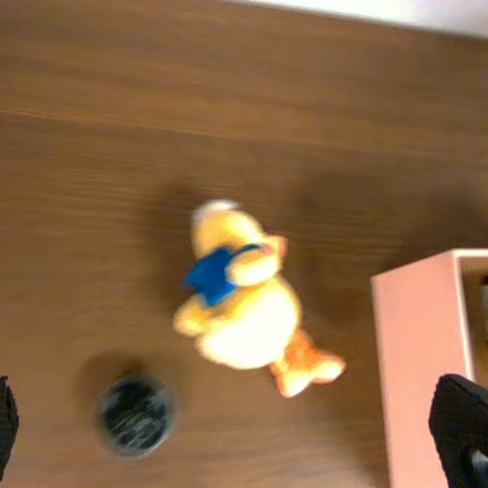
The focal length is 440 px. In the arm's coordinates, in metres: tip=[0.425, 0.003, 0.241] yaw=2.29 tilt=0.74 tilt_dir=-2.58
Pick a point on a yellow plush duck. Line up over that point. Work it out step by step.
Yellow plush duck: pixel (239, 317)
Going straight down, the gripper lands at: (175, 377)
Offset right in the picture ~ 0.037 m
Offset up in the picture ~ 0.039 m
Picture right, in the arm's axes = (cos(yaw), sin(yaw)) = (cos(2.29), sin(2.29)) = (-0.659, 0.752)
Picture up, in the arm's axes = (-sin(yaw), cos(yaw)) = (-0.752, -0.659)
Move = offset right * picture right + offset up * picture up = 0.037 * (-0.659, 0.752) + 0.039 * (-0.752, -0.659) = (-0.054, 0.002) m
Goal = tip + move = (0.425, 0.003) + (-0.054, 0.002) = (0.371, 0.005) m
Distance to move = sqrt((-0.054)**2 + 0.002**2) = 0.054 m
Lined up before moving (within 0.02 m)? 0.054 >= 0.02, so no
